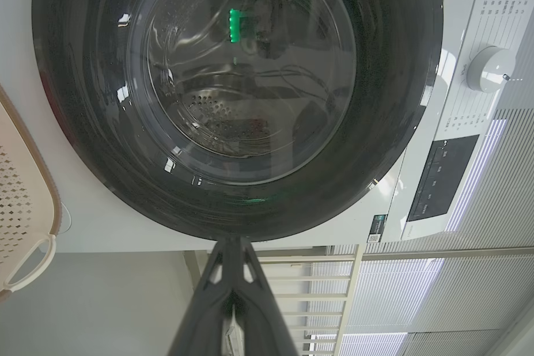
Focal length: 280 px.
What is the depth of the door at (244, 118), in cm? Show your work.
Actual span ≈ 45.0 cm
Edges: (60, 118), (420, 118)
Span in pixels = 420 − 60 = 360 px
Distance = focal length × actual span ÷ span in pixels = 280 × 45.0 ÷ 360 = 35.0 cm
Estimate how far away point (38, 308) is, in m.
0.552
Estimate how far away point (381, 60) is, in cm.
31.1
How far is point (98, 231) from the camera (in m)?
0.509
